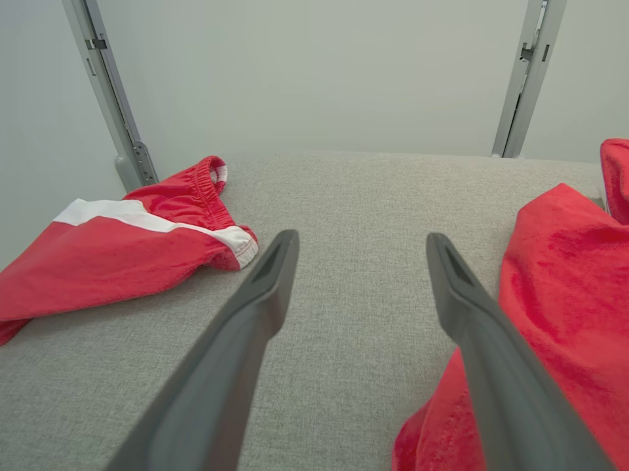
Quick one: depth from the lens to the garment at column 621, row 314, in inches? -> approx. 7 inches
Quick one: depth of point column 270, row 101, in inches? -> approx. 32 inches
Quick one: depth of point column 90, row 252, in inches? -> approx. 10 inches
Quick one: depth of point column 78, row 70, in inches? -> approx. 27 inches
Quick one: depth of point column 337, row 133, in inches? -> approx. 32 inches
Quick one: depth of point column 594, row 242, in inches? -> approx. 8 inches
